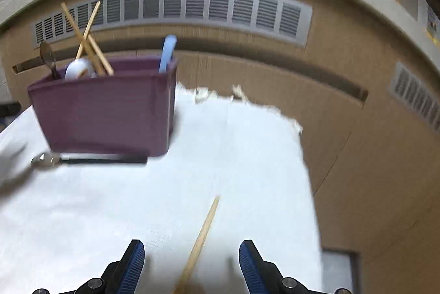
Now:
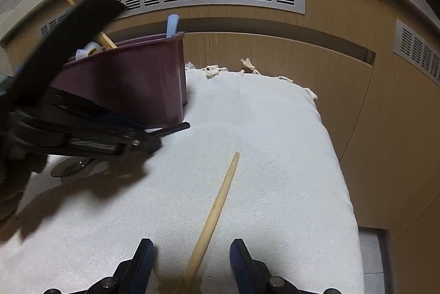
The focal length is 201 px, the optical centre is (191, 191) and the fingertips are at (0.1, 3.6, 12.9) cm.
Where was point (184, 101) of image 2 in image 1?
[170, 131]
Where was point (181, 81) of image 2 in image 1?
[169, 115]
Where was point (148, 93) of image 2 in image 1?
[135, 126]
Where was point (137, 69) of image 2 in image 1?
[127, 99]
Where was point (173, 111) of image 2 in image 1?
[159, 147]
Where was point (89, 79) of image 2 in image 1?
[77, 102]
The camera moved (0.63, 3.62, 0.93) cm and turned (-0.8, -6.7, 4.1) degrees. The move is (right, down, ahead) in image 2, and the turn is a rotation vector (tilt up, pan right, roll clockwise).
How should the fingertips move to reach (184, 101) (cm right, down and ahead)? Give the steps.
In image 1: (170, 131)
Lens distortion: too large to triangulate
Depth by eye: about 25.1 cm
Right of the camera: about -0.9 cm
Down from the camera: about -12.0 cm
From the fingertips = (right, down, depth) - fingertips = (-0.9, -12.0, 25.1) - (0.1, 3.6, 12.9) = (-1.0, -15.6, 12.2) cm
If I closed now, would that point be between the fingertips? no
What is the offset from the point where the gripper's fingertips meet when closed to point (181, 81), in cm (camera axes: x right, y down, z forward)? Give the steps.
In image 1: (169, 115)
Lens distortion: too large to triangulate
Depth by eye: about 21.8 cm
Right of the camera: about -1.2 cm
Down from the camera: about -13.4 cm
From the fingertips = (right, down, depth) - fingertips = (-1.2, -13.4, 21.8) - (0.1, 3.6, 12.9) = (-1.3, -17.0, 8.9) cm
If I closed now, would that point be between the fingertips? no
